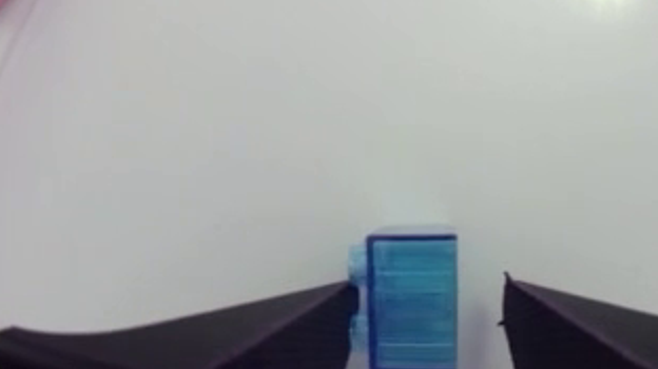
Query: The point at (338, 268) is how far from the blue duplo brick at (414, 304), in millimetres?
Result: I get 32 millimetres.
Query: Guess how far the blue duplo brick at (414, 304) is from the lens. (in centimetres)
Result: That's 10.4 centimetres.
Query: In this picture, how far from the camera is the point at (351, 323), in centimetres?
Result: The point at (351, 323) sits about 10.9 centimetres away.
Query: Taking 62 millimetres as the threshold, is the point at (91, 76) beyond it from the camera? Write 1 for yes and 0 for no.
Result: 1
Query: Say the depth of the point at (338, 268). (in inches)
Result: It's roughly 5.2 inches from the lens.
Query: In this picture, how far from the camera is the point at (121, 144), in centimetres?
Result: About 15.0 centimetres from the camera.
